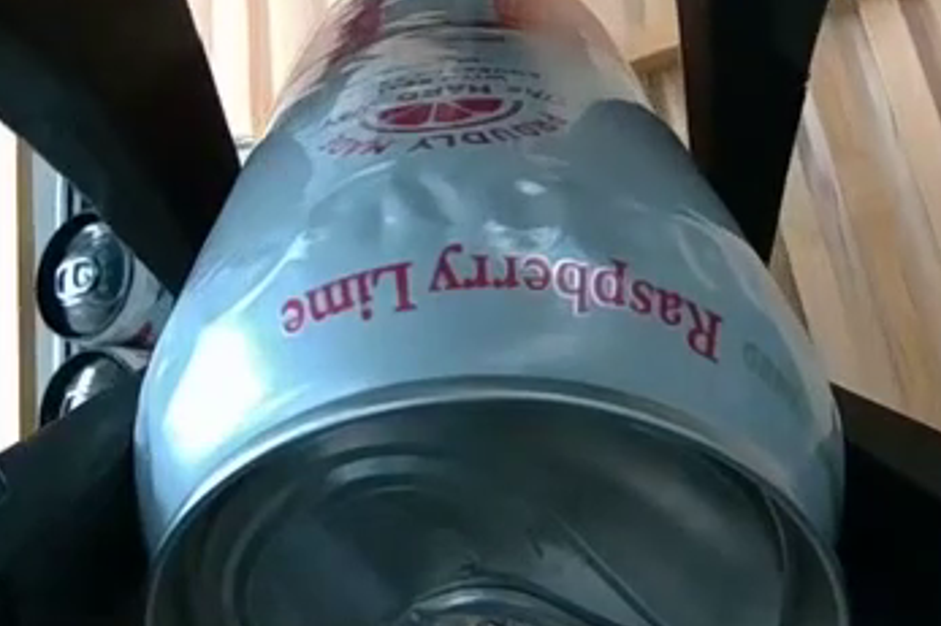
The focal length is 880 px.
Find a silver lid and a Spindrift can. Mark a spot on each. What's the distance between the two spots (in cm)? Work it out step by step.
Silver lid: pixel (473, 573), depth: about 7.2 cm
Spindrift can: pixel (492, 453), depth: about 6.6 cm
Difference in the image plane: about 1.1 cm
Depth difference = 7.2 - 6.6 = 0.6 cm
Total distance = sqrt(difference in the image plane^2 + depth difference^2) = sqrt(1.1^2 + 0.6^2) = 1.3 cm
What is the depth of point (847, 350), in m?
0.362
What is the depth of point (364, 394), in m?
0.063
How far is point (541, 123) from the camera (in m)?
0.087
